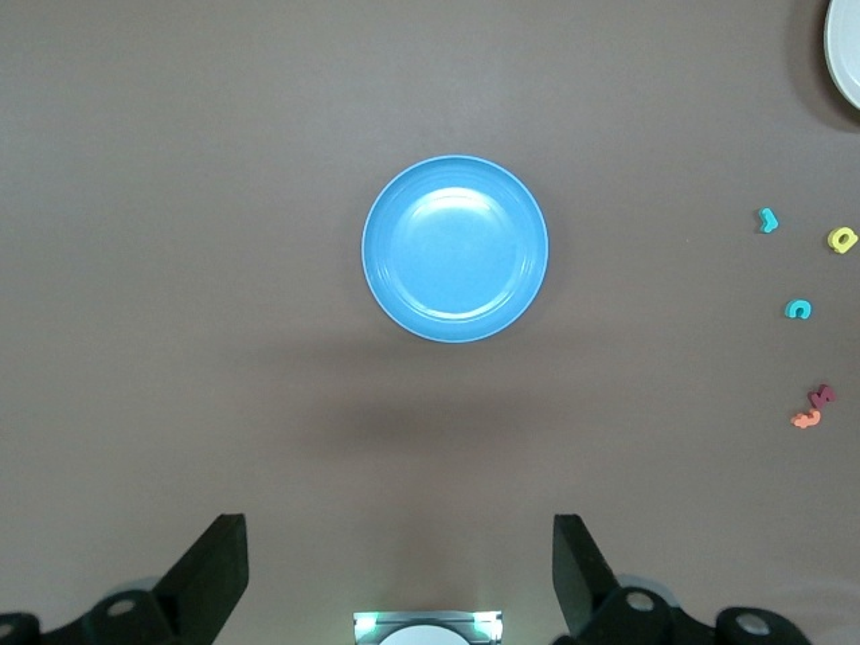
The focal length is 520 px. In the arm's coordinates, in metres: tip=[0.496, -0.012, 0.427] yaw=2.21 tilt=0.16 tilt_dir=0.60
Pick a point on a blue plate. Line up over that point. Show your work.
Blue plate: pixel (454, 245)
Spot straight below the gripper: (426, 289)
Gap right in the picture ~ 0.031 m
Gap up in the picture ~ 0.048 m
Picture right, in the arm's axes = (cos(yaw), sin(yaw)) = (cos(2.21), sin(2.21)) = (-0.597, 0.803)
Picture up, in the arm's axes = (-sin(yaw), cos(yaw)) = (-0.803, -0.597)
Move = gap right * picture right + gap up * picture up = 0.031 * (-0.597, 0.803) + 0.048 * (-0.803, -0.597) = (-0.057, -0.004) m
Target = tip + move = (0.496, -0.012) + (-0.057, -0.004) = (0.439, -0.016) m
Length of the move = sqrt((-0.057)**2 + (-0.004)**2) = 0.057 m
Lined up to begin with (within 0.02 m)? 0.057 >= 0.02, so no
